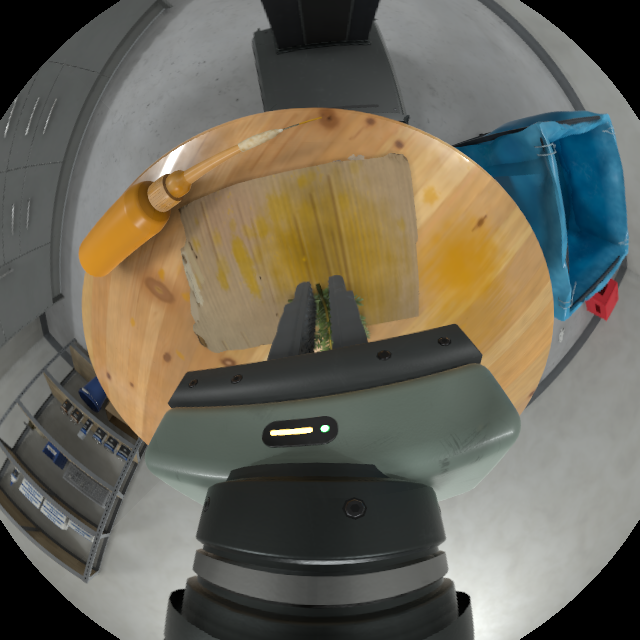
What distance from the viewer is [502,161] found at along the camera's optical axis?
0.289m

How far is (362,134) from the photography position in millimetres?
177

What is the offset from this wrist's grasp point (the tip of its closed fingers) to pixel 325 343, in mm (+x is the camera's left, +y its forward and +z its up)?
(-3, 12, -43)

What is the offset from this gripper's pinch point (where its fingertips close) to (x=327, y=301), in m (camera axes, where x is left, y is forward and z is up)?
(-0.004, -0.001, -0.008)

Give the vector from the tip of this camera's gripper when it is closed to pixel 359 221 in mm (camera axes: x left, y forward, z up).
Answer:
(-40, 39, 82)

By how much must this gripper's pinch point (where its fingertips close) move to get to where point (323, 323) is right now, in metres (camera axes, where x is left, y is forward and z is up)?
(-0.001, 0.005, -0.026)

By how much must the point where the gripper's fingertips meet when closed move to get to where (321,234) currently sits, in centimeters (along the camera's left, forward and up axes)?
(0.0, 4.7, 6.9)

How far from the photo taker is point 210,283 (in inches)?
10.23

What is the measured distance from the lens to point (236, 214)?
0.720 ft

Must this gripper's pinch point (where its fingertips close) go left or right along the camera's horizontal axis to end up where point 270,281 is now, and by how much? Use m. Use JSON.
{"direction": "left", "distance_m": 0.060}

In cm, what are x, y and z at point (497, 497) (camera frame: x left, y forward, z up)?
(-168.5, 119.9, -168.5)

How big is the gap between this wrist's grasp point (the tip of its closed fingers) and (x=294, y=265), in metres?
0.081

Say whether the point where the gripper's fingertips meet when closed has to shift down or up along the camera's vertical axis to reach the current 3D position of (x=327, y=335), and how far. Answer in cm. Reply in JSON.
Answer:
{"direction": "down", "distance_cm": 3.6}

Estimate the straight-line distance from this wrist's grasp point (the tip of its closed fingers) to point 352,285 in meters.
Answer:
0.085

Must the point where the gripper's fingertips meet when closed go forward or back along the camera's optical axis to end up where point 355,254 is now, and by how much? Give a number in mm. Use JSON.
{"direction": "forward", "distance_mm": 57}

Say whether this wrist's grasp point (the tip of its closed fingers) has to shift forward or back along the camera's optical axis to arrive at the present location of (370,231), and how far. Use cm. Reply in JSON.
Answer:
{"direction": "forward", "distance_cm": 4.4}

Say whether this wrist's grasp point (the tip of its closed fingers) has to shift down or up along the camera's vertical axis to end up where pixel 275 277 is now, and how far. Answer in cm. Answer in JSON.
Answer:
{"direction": "up", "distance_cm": 2.6}

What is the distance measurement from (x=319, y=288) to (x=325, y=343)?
0.049 meters
